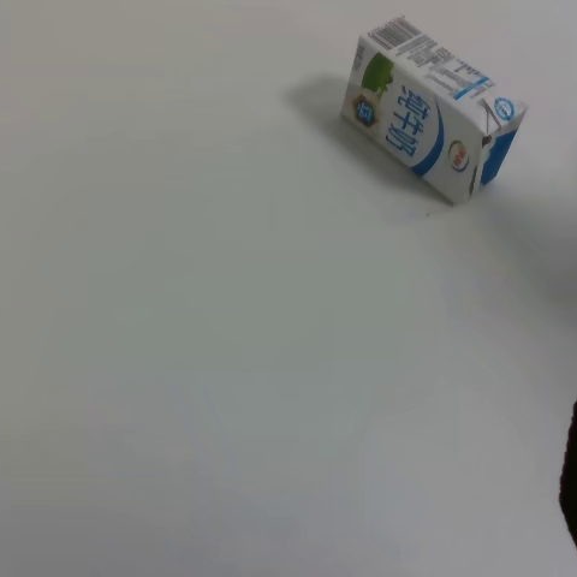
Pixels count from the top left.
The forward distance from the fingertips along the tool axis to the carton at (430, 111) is 34 cm.
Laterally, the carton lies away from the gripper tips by 11 cm to the right.
